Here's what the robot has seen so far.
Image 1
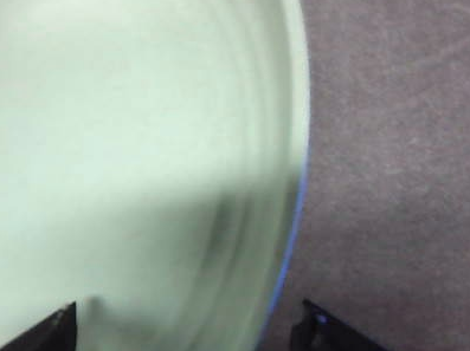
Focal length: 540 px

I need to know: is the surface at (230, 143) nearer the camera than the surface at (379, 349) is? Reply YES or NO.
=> NO.
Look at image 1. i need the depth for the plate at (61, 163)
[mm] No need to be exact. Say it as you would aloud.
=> One hundred sixty-three millimetres.
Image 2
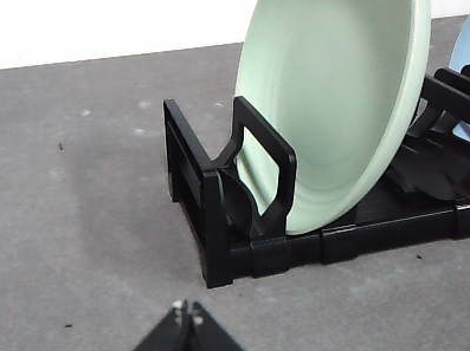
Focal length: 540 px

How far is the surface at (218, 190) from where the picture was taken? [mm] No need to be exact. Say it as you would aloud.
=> Two hundred ninety-five millimetres.
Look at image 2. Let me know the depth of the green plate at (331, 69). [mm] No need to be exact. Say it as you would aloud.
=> Three hundred fifty-six millimetres.
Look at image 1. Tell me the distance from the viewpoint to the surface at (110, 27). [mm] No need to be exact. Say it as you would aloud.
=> One hundred sixty-six millimetres.
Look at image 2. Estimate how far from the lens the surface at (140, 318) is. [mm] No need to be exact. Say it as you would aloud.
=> Two hundred ninety-six millimetres.
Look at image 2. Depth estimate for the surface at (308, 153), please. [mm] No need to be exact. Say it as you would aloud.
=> Three hundred sixty-four millimetres.
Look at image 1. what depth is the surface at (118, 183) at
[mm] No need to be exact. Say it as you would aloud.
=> One hundred fifty-two millimetres.
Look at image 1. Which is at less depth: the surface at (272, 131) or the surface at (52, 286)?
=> The surface at (272, 131).
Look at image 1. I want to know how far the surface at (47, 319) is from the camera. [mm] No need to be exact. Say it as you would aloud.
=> One hundred fifteen millimetres.
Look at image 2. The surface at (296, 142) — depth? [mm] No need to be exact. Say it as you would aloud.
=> Three hundred eighty-one millimetres.
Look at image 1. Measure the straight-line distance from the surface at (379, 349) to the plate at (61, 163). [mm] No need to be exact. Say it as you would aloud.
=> One hundred seven millimetres.
